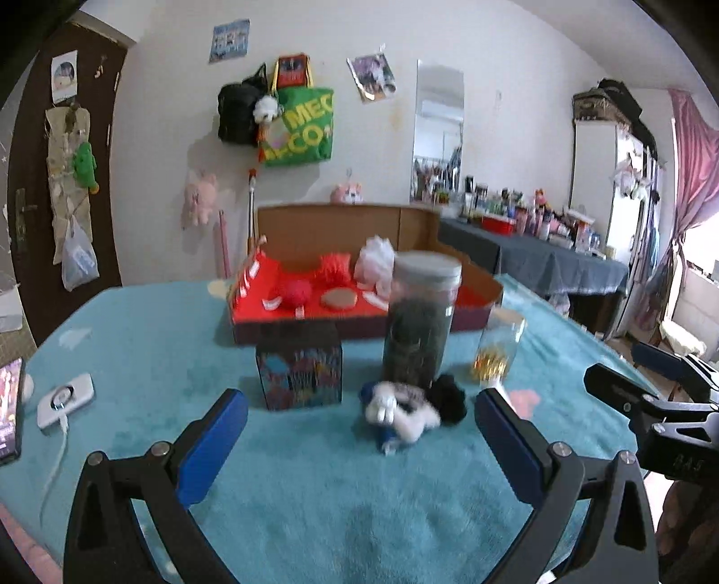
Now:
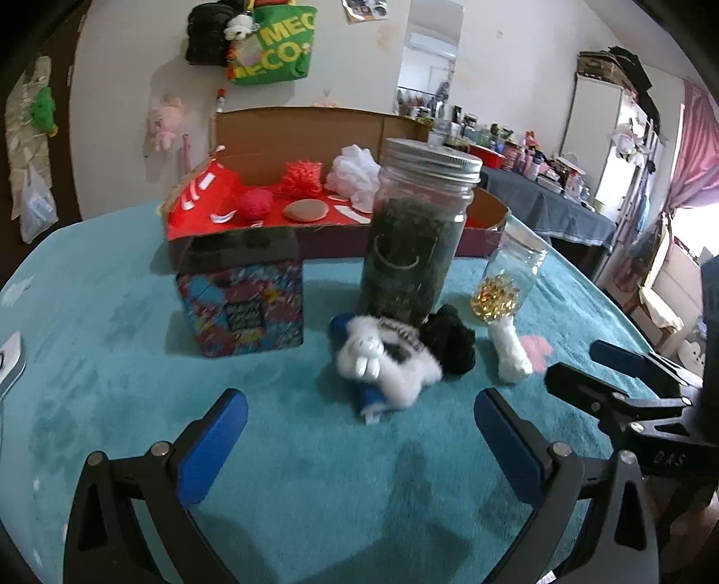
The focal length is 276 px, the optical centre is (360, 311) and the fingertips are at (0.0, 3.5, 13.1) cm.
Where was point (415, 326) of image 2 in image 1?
[422, 388]
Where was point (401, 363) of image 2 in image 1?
[410, 413]
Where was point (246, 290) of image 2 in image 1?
[304, 365]
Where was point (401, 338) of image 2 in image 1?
[411, 396]
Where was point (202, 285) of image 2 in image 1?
[275, 361]
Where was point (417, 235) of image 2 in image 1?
[418, 325]
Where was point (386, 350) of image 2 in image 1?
[399, 404]
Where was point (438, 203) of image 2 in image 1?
[433, 299]
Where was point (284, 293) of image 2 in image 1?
[329, 367]
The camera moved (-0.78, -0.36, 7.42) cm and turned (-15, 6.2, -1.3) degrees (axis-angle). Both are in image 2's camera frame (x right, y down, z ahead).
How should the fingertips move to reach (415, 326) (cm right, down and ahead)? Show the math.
In image 1: (422, 388)
Lens distortion: too large to triangulate
Estimated depth ≈ 18.7 cm
Right of the camera = (x − centre x) × depth / focal length = (415 − 360) × 18.7 / 276 = 3.7 cm
Down from the camera = (y − centre y) × depth / focal length = (326 − 311) × 18.7 / 276 = 1.0 cm
Offset = (right, down, depth) − fingertips = (3.7, 1.0, 18.7) − (0.0, 3.5, 13.1) = (3.7, -2.5, 5.6) cm
Is that point where the fingertips would close? no
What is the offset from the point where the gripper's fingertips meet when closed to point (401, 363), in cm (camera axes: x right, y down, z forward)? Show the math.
In image 1: (410, 413)
Lens distortion: too large to triangulate
Estimated depth ≈ 14.6 cm
Right of the camera = (x − centre x) × depth / focal length = (401 − 360) × 14.6 / 276 = 2.2 cm
Down from the camera = (y − centre y) × depth / focal length = (363 − 311) × 14.6 / 276 = 2.8 cm
Offset = (right, down, depth) − fingertips = (2.2, 2.8, 14.6) − (0.0, 3.5, 13.1) = (2.2, -0.7, 1.5) cm
Is that point where the fingertips would close? no
